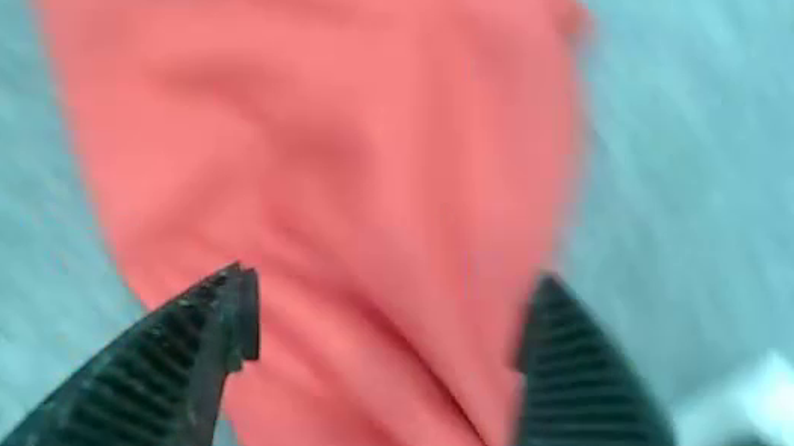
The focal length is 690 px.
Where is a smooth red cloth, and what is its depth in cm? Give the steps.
Location: (327, 142)
Edge pixels: (94, 202), (564, 202)
Size in pixels = 564 − 94 = 470 px
Real size ≈ 16.3 cm
Depth = focal length × real size ÷ size in pixels = 690 × 16.3 ÷ 470 = 23.9 cm
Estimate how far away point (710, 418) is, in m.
0.261
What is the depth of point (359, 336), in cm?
24.8
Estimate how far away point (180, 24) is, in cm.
21.7
